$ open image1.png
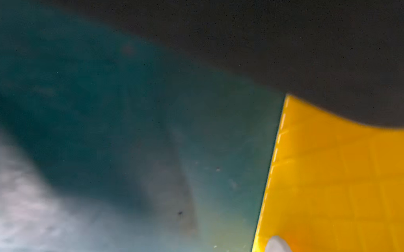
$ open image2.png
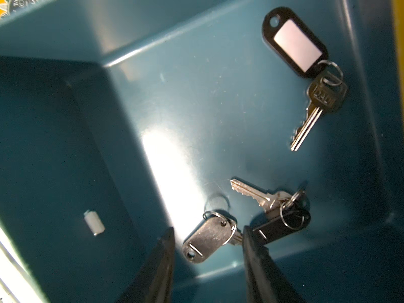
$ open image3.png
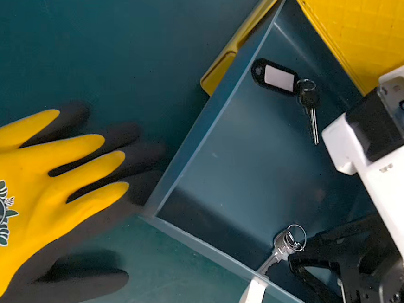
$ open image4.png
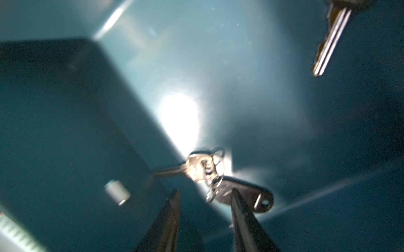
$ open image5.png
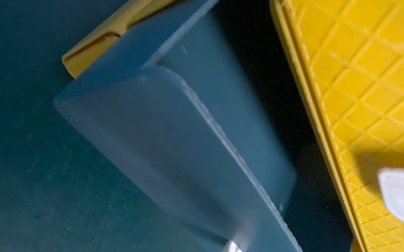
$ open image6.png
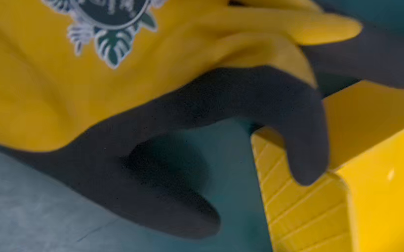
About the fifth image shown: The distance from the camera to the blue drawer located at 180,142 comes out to 7.7 cm.
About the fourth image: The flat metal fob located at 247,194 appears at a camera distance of 11.3 cm.
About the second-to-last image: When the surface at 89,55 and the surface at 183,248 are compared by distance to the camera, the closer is the surface at 89,55.
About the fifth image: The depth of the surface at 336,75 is 8.4 cm.
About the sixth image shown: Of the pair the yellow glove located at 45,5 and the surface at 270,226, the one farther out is the surface at 270,226.
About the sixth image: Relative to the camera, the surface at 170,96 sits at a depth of 12.1 cm.
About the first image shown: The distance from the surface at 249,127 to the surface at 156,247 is 5.6 cm.
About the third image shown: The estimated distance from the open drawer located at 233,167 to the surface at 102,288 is 12.8 cm.
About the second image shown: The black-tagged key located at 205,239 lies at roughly 13.8 cm from the camera.
